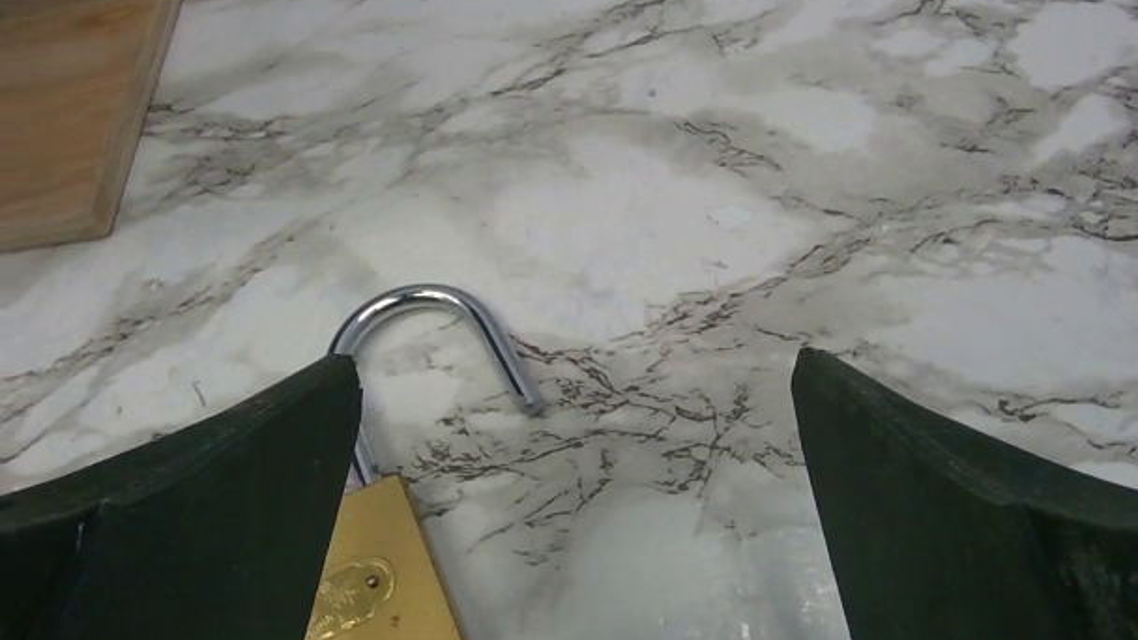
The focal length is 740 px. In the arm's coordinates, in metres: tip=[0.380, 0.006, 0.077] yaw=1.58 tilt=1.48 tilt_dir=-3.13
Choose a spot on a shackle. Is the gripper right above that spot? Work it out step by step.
Shackle: at (429, 292)
Where the gripper would land: (609, 479)
Error right in the image ~ -0.055 m
Error up in the image ~ 0.060 m
Image right, in the arm's axes = (cos(yaw), sin(yaw)) = (cos(1.58), sin(1.58)) = (-0.009, 1.000)
Image up, in the arm's axes = (-sin(yaw), cos(yaw)) = (-1.000, -0.009)
Move = error right * image right + error up * image up = -0.055 * (-0.009, 1.000) + 0.060 * (-1.000, -0.009) = (-0.060, -0.056) m
Target = tip + move = (0.380, 0.006) + (-0.060, -0.056) = (0.320, -0.050) m
Distance to move = sqrt((-0.060)**2 + (-0.056)**2) = 0.082 m
Lined up (within 0.02 m)? 0.082 >= 0.02, so no
